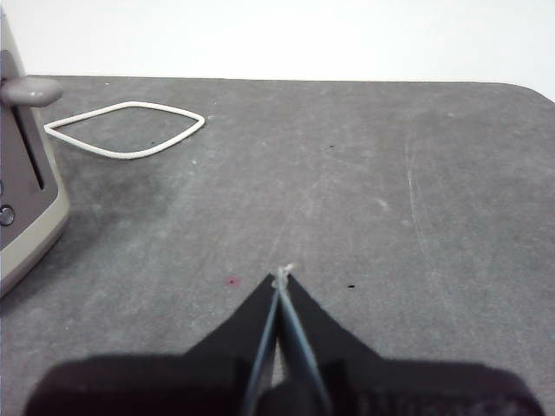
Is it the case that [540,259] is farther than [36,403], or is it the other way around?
[540,259]

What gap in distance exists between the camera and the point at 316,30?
0.69 meters

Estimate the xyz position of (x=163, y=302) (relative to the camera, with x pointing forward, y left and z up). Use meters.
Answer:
(0.278, 0.086, -0.068)

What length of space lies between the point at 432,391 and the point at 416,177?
1.320 feet

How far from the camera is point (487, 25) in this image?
0.67 meters

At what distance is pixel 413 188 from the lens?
41.2cm

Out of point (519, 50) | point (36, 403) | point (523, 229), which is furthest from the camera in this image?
point (519, 50)

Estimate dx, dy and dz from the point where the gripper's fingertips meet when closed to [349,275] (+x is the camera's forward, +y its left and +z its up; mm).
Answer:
(170, -50, -27)

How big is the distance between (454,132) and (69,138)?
1.648 feet

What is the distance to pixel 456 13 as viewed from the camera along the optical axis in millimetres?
661

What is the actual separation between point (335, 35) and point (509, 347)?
58.9 cm

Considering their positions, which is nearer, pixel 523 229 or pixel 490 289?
pixel 490 289

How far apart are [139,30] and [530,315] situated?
714mm

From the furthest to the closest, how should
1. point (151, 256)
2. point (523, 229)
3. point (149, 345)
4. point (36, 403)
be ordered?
1. point (523, 229)
2. point (151, 256)
3. point (149, 345)
4. point (36, 403)

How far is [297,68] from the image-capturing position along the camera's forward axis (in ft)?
2.36

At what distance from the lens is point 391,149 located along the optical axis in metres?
0.49

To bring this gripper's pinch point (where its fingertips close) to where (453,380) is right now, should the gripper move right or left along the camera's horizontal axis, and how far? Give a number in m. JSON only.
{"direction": "right", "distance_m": 0.024}

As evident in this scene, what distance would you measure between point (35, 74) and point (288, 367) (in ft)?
2.75

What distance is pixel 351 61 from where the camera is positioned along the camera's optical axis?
710 mm

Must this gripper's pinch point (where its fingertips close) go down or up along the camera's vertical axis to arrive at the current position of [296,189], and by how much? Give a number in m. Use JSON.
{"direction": "up", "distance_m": 0.044}

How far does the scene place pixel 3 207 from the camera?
25.4 centimetres

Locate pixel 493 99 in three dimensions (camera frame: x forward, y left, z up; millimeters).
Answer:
(645, -344, 177)

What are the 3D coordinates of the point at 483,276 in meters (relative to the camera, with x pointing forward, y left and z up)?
(0.304, -0.154, -0.054)

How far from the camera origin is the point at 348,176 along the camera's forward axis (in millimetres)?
432

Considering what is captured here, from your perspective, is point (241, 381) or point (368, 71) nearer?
point (241, 381)

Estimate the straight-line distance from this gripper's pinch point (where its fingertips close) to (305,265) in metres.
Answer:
0.18

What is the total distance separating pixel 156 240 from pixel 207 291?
0.259 feet
